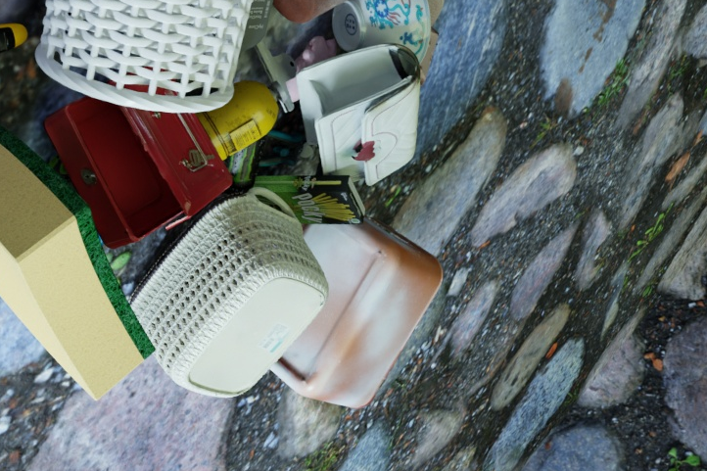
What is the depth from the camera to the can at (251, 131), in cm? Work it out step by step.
Edge pixels: (257, 82), (246, 186)
True size parallel to the image plane ≈ 12.9 cm
Apparent size = √((257 - 246)² + (186 - 82)²) = 105 px
Focal length ≈ 900 px
Distance = focal length · true size / apparent size = 900 · 12.9 / 105 = 110.6 cm
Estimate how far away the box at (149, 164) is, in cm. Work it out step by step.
Edge pixels: (84, 97), (155, 230)
True size parallel to the image plane ≈ 15.4 cm
Apparent size = √((155 - 84)² + (230 - 97)²) = 151 px
Distance = focal length · true size / apparent size = 900 · 15.4 / 151 = 91.8 cm
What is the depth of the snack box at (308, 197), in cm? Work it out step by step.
Edge pixels: (253, 186), (354, 186)
True size parallel to the image plane ≈ 13.2 cm
Apparent size = 354 - 253 = 101 px
Distance = focal length · true size / apparent size = 900 · 13.2 / 101 = 117.6 cm
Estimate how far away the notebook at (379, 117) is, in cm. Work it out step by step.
Edge pixels: (370, 46), (370, 185)
True size parallel to the image plane ≈ 20.2 cm
Apparent size = 185 - 46 = 139 px
Distance = focal length · true size / apparent size = 900 · 20.2 / 139 = 130.8 cm
